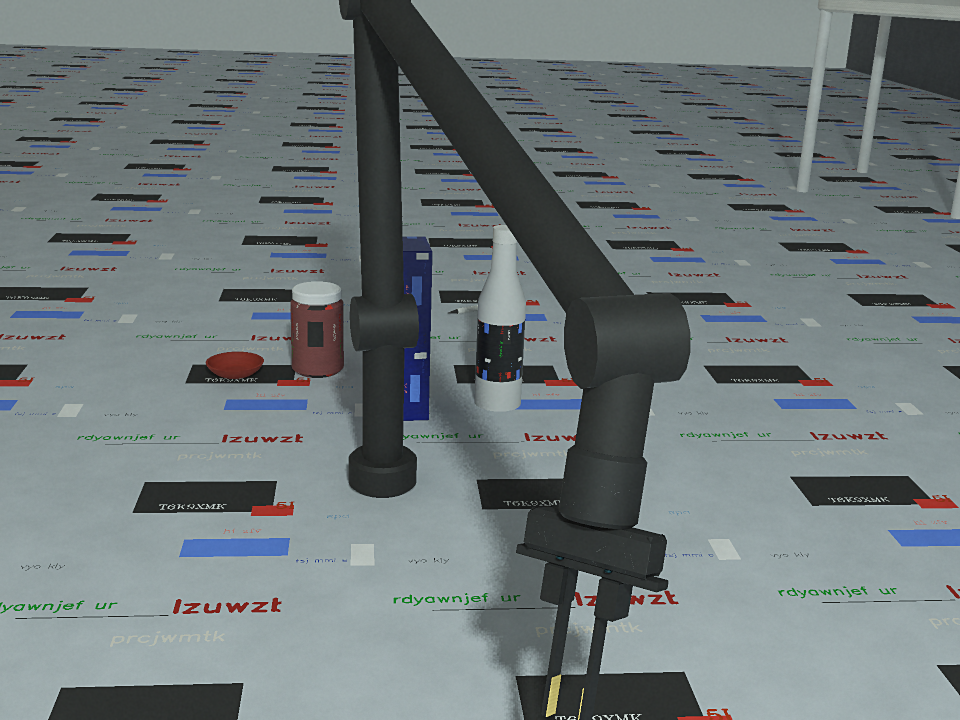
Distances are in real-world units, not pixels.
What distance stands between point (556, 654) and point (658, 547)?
9.8cm

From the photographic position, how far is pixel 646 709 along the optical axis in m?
0.89

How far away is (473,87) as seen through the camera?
3.034 feet

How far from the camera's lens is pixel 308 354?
4.956ft

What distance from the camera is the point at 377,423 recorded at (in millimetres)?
1192

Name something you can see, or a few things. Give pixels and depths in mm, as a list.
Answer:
- jar [317,329]: 1498 mm

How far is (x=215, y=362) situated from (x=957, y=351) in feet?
3.60

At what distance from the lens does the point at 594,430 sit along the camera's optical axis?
0.69 m

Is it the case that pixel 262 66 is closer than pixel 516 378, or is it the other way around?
pixel 516 378

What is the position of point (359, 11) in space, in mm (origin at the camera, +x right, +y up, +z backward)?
(-116, 335, -1096)

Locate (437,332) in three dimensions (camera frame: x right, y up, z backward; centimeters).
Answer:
(-6.4, 4.2, -172.2)

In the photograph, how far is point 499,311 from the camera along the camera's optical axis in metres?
1.40

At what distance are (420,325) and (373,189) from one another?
0.881 ft

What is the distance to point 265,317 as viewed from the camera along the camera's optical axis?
5.772ft

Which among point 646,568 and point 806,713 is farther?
point 806,713

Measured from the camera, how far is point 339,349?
5.014ft

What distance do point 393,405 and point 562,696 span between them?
1.289ft
